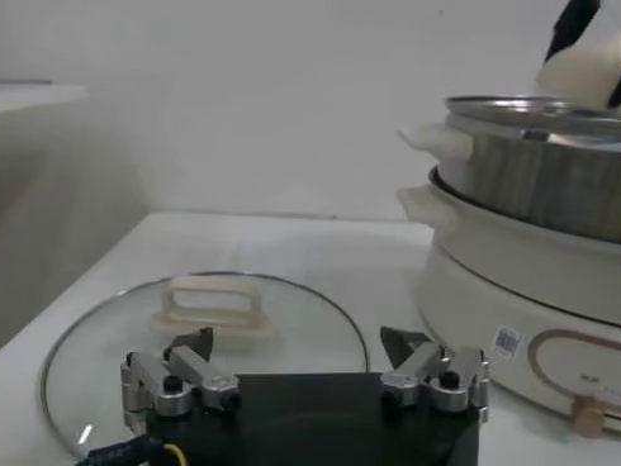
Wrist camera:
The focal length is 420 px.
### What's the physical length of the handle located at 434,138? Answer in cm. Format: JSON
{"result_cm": 5.5}

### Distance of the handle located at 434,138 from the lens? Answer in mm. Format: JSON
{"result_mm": 338}

